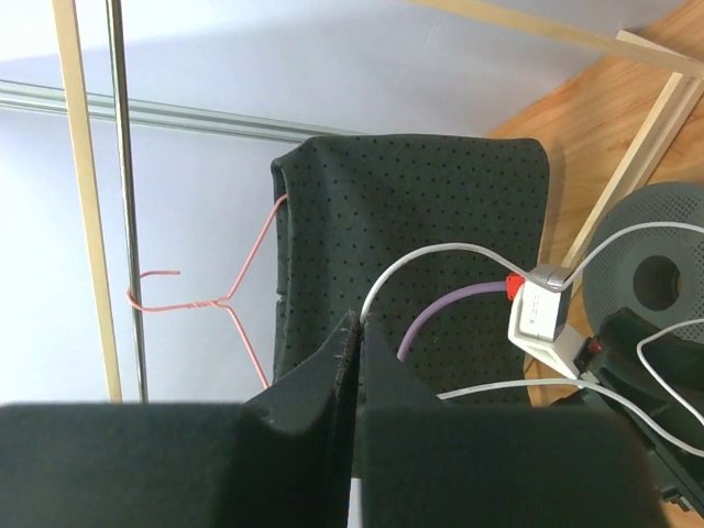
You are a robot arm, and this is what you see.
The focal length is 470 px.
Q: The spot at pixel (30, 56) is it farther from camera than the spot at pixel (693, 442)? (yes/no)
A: Yes
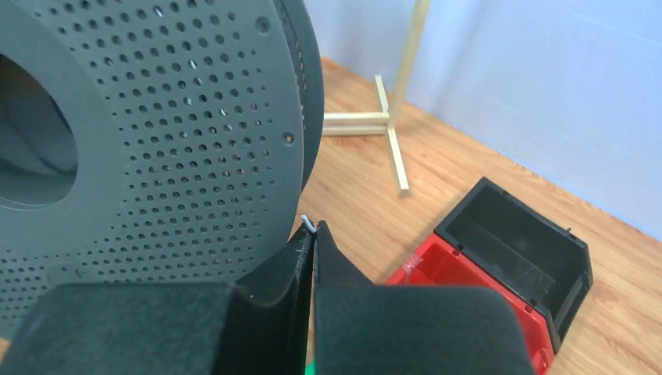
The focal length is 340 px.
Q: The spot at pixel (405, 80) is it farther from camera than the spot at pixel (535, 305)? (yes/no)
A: Yes
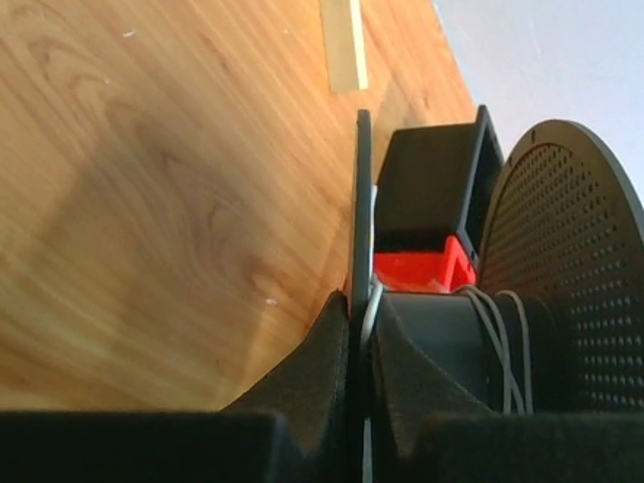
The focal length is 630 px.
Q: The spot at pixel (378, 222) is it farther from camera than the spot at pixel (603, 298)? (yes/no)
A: Yes
